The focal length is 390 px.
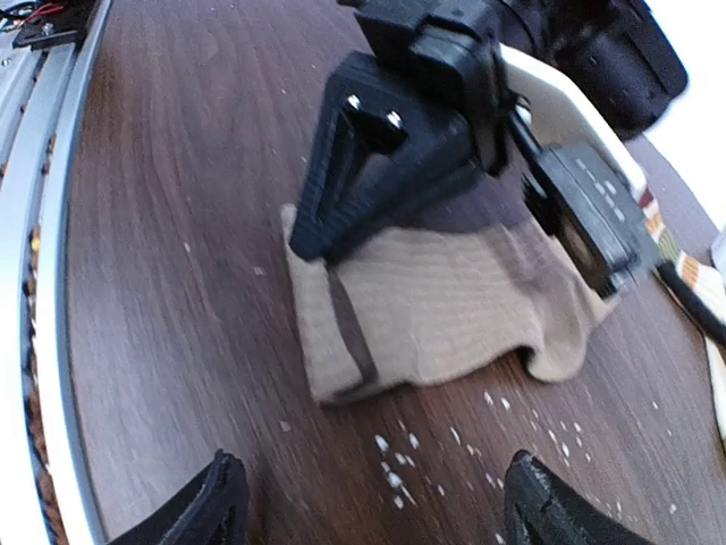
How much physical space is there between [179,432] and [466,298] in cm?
13.6

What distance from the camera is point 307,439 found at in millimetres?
127

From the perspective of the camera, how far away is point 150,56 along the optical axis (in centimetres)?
22.3

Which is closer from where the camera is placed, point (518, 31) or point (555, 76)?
point (555, 76)

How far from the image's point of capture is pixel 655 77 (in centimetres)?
14.0

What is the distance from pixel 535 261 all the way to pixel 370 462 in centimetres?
14.8

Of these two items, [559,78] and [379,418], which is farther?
[379,418]

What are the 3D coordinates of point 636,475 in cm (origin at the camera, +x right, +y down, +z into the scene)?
(14.6, 11.2, 15.3)

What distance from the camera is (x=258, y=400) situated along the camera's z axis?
129mm

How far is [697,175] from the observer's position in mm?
439

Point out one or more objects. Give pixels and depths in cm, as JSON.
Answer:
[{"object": "sock", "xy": [454, 307], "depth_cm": 17.4}]

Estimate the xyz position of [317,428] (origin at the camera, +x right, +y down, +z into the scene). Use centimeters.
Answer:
(-1.9, 5.7, 13.0)

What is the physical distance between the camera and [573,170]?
0.11 meters

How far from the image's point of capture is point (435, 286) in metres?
0.18

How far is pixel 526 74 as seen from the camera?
11.6 cm

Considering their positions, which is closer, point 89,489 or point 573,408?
point 89,489

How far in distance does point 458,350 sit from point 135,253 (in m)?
0.15

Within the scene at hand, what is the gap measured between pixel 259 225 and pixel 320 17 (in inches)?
11.00
